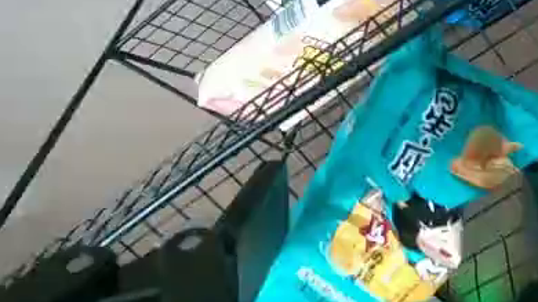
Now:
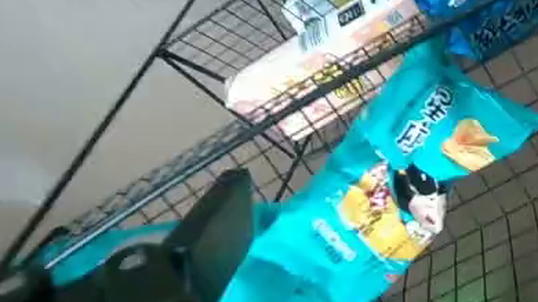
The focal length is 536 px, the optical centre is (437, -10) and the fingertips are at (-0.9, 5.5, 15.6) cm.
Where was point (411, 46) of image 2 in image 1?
[403, 41]
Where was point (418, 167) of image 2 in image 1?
[422, 195]
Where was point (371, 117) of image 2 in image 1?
[354, 137]
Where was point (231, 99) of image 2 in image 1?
[202, 97]
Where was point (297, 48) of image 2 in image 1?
[271, 34]
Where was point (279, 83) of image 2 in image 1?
[255, 74]
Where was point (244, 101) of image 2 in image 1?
[219, 98]
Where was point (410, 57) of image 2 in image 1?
[401, 54]
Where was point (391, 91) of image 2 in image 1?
[376, 100]
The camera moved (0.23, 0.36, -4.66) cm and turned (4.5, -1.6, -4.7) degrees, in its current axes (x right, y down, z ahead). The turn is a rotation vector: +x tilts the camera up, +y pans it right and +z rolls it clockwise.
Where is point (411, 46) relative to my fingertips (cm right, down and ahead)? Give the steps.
Match in image 1: (403, 41)
Lens distortion: small
With the camera's turn undone = (403, 41) rotated by (-4.5, 1.6, 4.7) degrees = (412, 81)
Parallax in y = 81 - 46 = 35 px
Pixels from centre = 81 - (-10) = 91 px
Depth = (focal length * move down - pixels from centre * move ahead) / parallax = (536 * 0.36 - 91 * (-4.66)) / 35 = (192.96 - (-424.06)) / 35 = 617.02 / 35 = 17.6 cm
Right of the camera = (x - centre x) * depth / focal length = (411 - 437) * 17.6 / 536 = -0.9 cm
Down from the camera = (y - centre y) * depth / focal length = (46 - (-10)) * 17.6 / 536 = 1.8 cm
From the fingertips = (right, down, depth) - fingertips = (-0.9, 1.8, 17.6) - (-0.9, 5.5, 15.6) = (0.0, -3.7, 2.0) cm
Between the fingers? no
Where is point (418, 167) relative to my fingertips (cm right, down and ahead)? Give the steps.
Match in image 1: (422, 195)
Lens distortion: small
With the camera's turn undone = (422, 195) rotated by (-4.5, 1.6, 4.7) degrees = (418, 243)
Parallax in y = 243 - 167 = 76 px
Pixels from centre = 243 - (-10) = 253 px
Depth = (focal length * move down - pixels from centre * move ahead) / parallax = (536 * 0.36 - 253 * (-4.66)) / 76 = (192.96 - (-1178.98)) / 76 = 1371.94 / 76 = 18.1 cm
Right of the camera = (x - centre x) * depth / focal length = (418 - 437) * 18.1 / 536 = -0.6 cm
Down from the camera = (y - centre y) * depth / focal length = (167 - (-10)) * 18.1 / 536 = 6.0 cm
From the fingertips = (right, down, depth) - fingertips = (-0.6, 6.0, 18.1) - (-0.9, 5.5, 15.6) = (0.3, 0.5, 2.5) cm
Between the fingers? no
